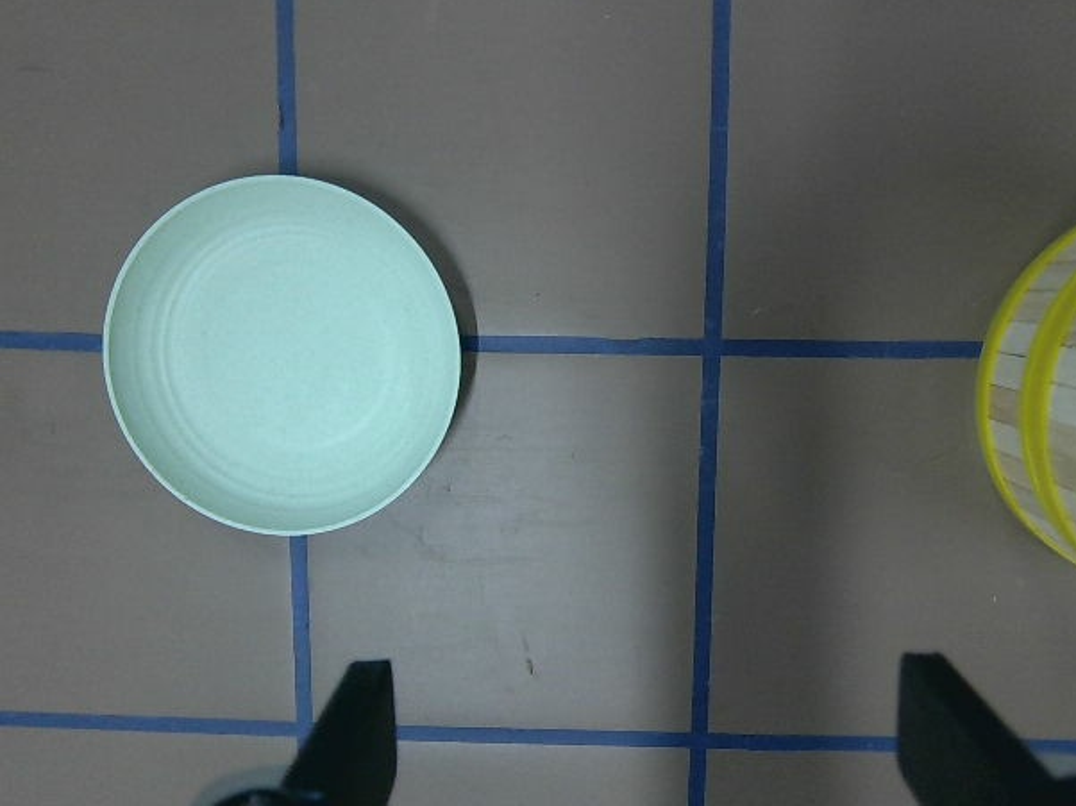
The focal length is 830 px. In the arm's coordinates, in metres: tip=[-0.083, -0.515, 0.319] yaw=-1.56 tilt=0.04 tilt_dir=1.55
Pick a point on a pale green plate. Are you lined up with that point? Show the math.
Pale green plate: pixel (283, 345)
Where the gripper would land: (619, 421)
Gap right in the picture: about -0.194 m
Gap up in the picture: about 0.045 m
Picture right, in the arm's axes = (cos(yaw), sin(yaw)) = (cos(-1.56), sin(-1.56)) = (0.011, -1.000)
Picture up, in the arm's axes = (-sin(yaw), cos(yaw)) = (1.000, 0.011)
Move = gap right * picture right + gap up * picture up = -0.194 * (0.011, -1.000) + 0.045 * (1.000, 0.011) = (0.043, 0.194) m
Target = tip + move = (-0.083, -0.515) + (0.043, 0.194) = (-0.040, -0.321) m
Distance to move = sqrt(0.043^2 + 0.194^2) = 0.199 m
Lined up (within 0.02 m)? 0.199 >= 0.02, so no
